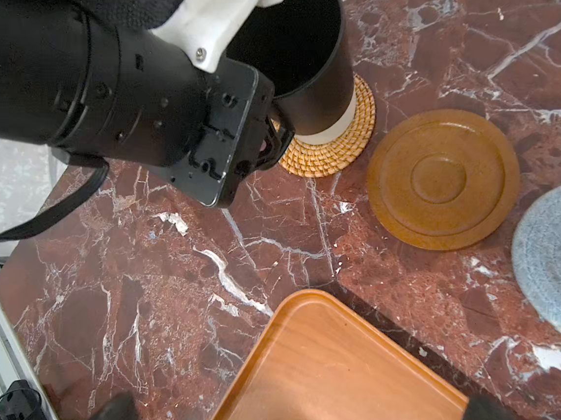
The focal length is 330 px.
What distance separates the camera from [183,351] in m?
0.320

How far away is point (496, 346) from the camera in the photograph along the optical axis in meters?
0.218

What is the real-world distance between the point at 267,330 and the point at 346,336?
6.5cm

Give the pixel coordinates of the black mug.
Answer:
(315, 77)

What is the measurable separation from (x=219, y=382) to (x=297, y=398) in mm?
77

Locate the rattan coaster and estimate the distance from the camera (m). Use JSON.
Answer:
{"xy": [345, 151], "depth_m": 0.299}

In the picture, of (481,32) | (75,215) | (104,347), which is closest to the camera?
(481,32)

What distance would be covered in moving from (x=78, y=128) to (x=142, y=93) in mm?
27

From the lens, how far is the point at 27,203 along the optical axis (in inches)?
20.68

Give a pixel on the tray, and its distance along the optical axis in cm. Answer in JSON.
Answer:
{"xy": [345, 371], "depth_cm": 25.1}

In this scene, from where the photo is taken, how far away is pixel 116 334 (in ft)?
1.180

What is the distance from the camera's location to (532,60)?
10.20 inches

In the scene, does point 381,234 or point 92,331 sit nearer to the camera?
point 381,234

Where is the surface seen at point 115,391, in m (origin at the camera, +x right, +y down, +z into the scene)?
(-0.167, 0.174, 0.340)

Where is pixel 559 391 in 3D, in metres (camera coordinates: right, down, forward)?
(0.177, 0.108, 0.198)

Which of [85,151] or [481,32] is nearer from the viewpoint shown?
[85,151]

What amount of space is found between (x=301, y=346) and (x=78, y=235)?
0.323 m

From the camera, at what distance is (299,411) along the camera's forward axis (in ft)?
0.844

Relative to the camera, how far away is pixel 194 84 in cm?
15.9

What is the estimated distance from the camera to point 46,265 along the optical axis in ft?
1.441
